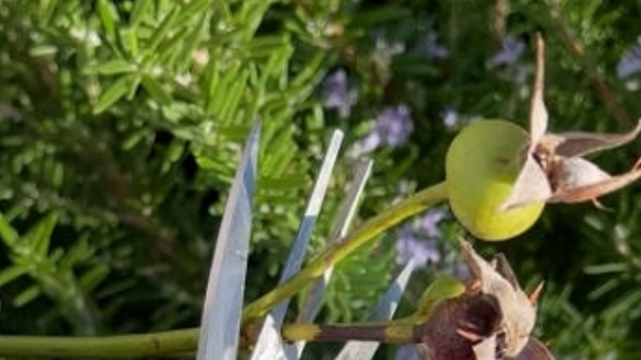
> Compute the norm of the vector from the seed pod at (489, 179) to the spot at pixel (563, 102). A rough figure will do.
21 centimetres.
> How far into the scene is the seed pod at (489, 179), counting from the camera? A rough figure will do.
32 centimetres.
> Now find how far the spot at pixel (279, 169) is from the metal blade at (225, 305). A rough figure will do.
12 centimetres.
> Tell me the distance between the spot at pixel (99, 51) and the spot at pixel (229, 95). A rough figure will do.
4 centimetres.
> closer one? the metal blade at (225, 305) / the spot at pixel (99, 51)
The metal blade at (225, 305).
